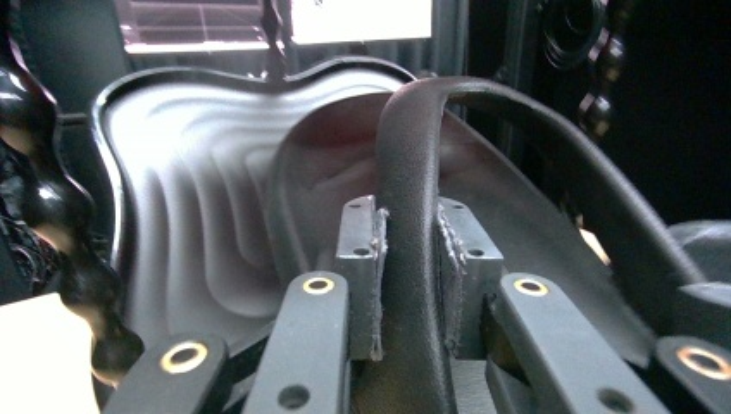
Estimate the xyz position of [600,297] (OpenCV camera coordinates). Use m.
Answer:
(0.116, 0.045, 0.182)

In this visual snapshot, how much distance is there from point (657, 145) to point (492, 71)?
60.1 cm

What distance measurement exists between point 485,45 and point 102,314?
1538 millimetres

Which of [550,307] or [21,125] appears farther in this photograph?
[21,125]

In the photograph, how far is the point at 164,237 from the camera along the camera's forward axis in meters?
0.214

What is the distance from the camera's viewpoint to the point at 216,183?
0.252m

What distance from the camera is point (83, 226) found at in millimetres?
112

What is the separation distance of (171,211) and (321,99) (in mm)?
170

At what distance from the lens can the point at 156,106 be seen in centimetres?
28.0

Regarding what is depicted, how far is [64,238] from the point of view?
4.31 inches

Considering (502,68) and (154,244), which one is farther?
(502,68)

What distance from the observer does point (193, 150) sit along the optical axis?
26.6cm

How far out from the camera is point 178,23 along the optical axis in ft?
4.157

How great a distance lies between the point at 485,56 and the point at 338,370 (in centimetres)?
156.1

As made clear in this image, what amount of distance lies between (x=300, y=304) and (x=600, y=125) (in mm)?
211

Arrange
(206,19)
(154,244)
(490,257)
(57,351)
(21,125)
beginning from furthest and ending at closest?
(206,19)
(57,351)
(154,244)
(21,125)
(490,257)

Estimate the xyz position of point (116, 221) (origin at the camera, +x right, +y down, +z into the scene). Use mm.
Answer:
(-140, 9, 210)

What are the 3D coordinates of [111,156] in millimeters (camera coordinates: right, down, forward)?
(-162, -32, 237)

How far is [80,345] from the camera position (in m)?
0.341

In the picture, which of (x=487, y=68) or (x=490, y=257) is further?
(x=487, y=68)

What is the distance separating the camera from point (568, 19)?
129.0 cm

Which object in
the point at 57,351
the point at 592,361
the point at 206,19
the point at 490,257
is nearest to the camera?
the point at 592,361

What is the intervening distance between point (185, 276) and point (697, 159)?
1349 mm
